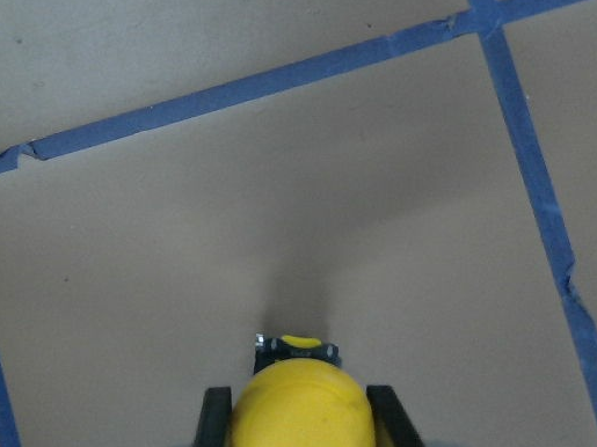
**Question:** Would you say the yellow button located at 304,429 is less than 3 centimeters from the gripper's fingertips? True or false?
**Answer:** true

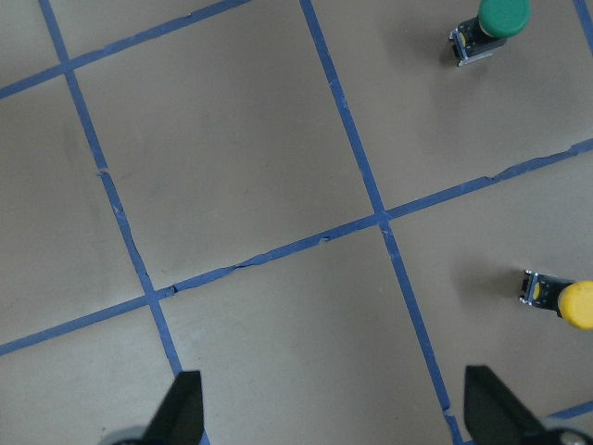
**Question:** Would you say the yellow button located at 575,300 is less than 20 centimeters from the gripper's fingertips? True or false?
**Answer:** false

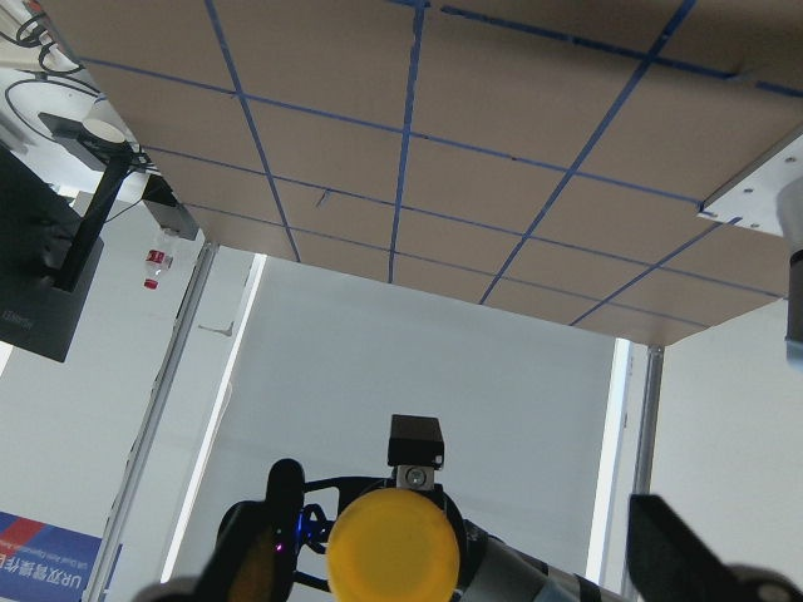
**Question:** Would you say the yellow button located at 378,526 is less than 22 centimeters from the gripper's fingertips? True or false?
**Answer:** true

